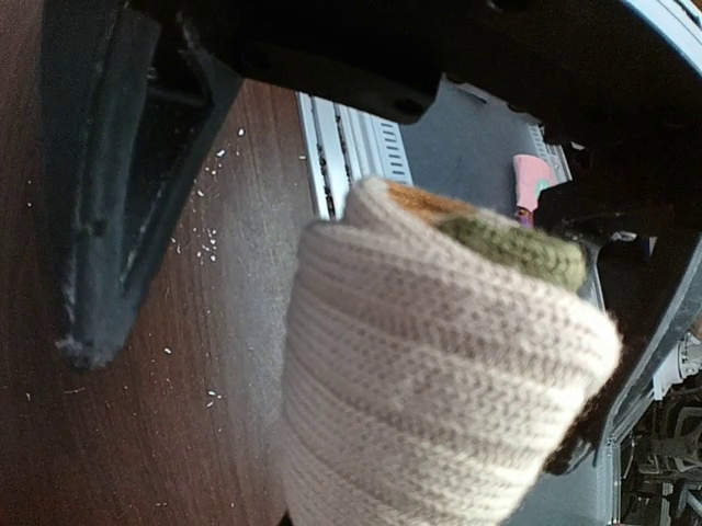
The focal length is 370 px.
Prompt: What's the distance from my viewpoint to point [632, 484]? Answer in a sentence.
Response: That's 195.1 cm.

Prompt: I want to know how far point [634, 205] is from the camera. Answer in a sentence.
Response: I'd estimate 6.5 cm.

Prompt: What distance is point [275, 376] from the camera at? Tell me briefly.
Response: Somewhere near 31.1 cm.

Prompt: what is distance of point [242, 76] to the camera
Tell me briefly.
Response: 8.6 cm from the camera.

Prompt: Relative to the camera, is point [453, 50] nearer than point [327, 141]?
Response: yep

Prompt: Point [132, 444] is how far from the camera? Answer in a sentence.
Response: That's 23.7 cm.

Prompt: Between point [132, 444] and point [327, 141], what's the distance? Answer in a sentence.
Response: My estimate is 35.3 cm.

